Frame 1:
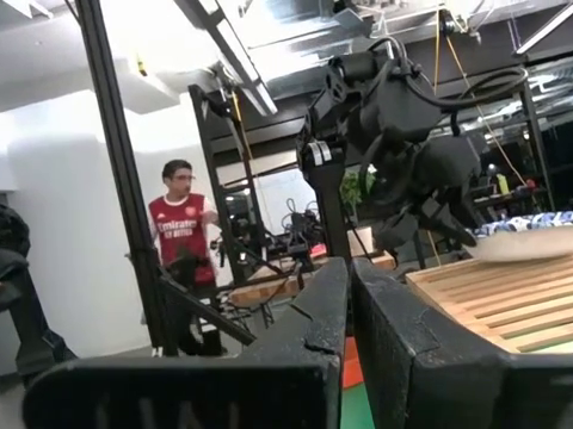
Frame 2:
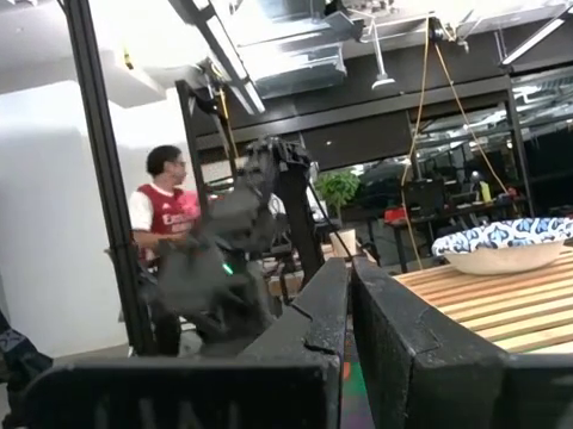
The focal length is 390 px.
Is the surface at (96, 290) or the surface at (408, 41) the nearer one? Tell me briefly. The surface at (96, 290), I think.
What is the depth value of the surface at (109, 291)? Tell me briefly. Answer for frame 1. Roughly 4.02 m.
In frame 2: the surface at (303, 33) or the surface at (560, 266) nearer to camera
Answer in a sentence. The surface at (560, 266) is closer.
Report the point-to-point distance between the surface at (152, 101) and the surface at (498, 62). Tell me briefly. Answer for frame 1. About 4.02 m.
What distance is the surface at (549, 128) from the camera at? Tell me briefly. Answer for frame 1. Approximately 4.52 m.
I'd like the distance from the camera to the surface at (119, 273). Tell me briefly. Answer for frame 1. Around 4.00 m.
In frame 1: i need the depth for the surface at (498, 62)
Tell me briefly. Roughly 4.54 m.
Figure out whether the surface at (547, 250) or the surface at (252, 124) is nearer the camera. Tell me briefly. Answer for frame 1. the surface at (547, 250)
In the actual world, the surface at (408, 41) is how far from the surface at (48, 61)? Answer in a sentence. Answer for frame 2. They're about 3.87 m apart.
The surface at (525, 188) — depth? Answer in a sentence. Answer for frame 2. The depth is 4.60 m.
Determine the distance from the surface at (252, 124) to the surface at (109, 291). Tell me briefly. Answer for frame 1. approx 2.33 m
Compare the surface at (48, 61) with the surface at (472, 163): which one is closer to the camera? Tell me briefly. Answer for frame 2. Closer: the surface at (48, 61)
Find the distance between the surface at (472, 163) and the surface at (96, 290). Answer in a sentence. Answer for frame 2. It's about 4.41 m.
